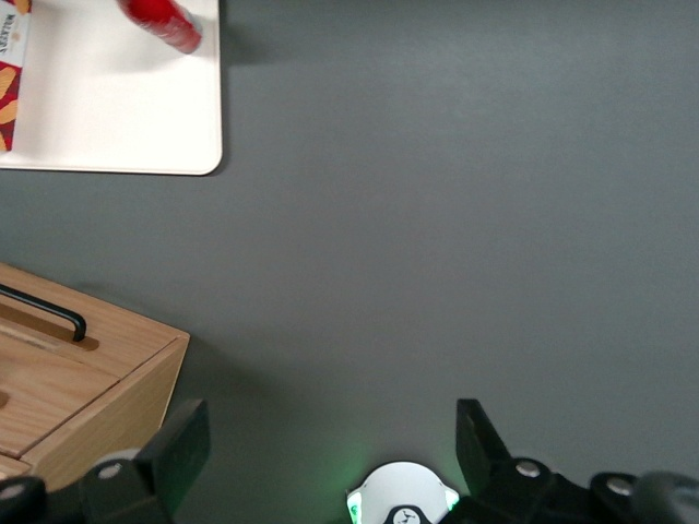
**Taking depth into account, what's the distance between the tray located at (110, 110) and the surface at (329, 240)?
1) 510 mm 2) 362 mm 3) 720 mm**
2

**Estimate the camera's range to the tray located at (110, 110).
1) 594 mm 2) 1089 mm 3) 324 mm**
1

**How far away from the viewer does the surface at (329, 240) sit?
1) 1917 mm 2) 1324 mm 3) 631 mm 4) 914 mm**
3

